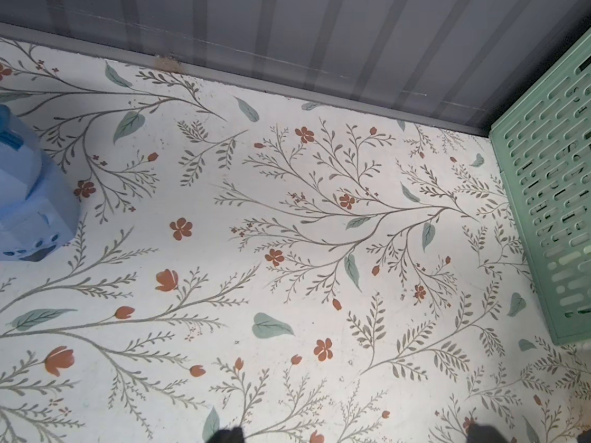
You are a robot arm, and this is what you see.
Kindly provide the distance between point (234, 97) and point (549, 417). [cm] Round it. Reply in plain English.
Point (234, 97) and point (549, 417) sit about 41 centimeters from each other.
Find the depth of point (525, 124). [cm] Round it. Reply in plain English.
Relative to the camera, point (525, 124) sits at a depth of 37 centimeters.
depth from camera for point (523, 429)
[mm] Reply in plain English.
Point (523, 429) sits 278 millimeters from the camera.
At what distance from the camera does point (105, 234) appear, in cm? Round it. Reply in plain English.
The depth of point (105, 234) is 27 centimeters.
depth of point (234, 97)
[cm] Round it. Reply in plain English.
Along the camera's viewing axis, point (234, 97) is 35 centimeters out.
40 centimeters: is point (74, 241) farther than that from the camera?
No.
